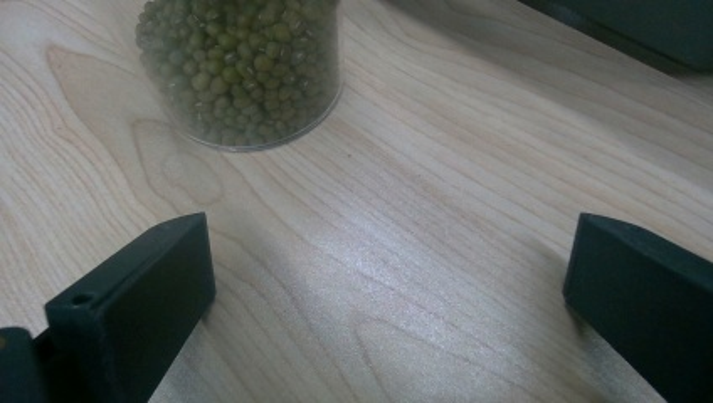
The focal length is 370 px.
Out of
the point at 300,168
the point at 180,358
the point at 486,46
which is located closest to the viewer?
the point at 180,358

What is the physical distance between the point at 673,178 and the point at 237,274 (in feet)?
0.424

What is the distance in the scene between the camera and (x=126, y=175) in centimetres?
11.3

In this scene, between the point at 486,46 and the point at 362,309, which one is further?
the point at 486,46

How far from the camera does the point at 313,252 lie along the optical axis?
100mm

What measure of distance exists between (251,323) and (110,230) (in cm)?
5.1

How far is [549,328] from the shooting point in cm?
8.9

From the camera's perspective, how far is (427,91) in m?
0.125

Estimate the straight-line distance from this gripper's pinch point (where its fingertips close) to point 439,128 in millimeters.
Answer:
38

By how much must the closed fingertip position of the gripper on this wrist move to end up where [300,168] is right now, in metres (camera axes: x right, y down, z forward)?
(-0.026, -0.019, 0.000)

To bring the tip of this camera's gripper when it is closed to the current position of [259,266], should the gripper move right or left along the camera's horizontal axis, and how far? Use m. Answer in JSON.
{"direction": "left", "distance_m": 0.035}

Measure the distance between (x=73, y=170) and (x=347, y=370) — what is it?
0.343 ft

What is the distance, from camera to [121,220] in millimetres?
106

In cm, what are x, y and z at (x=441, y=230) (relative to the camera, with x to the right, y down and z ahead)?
(2.4, 0.8, 10.2)

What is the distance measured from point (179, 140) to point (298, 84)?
0.048 metres

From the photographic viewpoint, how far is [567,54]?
132mm

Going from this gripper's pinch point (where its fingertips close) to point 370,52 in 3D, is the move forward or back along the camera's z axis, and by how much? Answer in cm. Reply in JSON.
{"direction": "forward", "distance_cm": 2.2}

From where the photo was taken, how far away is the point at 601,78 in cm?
12.6

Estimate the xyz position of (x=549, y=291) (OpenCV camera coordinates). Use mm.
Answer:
(50, 23, 94)

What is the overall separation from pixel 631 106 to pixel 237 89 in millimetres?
125

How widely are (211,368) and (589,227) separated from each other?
0.091 meters

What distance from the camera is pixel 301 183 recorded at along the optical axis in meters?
0.110

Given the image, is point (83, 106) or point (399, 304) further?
point (83, 106)

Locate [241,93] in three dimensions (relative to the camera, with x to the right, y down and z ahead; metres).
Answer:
(-0.031, -0.030, 0.099)

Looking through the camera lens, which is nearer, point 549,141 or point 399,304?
point 399,304

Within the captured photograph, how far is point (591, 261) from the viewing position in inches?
2.97

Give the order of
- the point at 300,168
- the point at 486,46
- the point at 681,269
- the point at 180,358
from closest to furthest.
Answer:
the point at 681,269
the point at 180,358
the point at 300,168
the point at 486,46
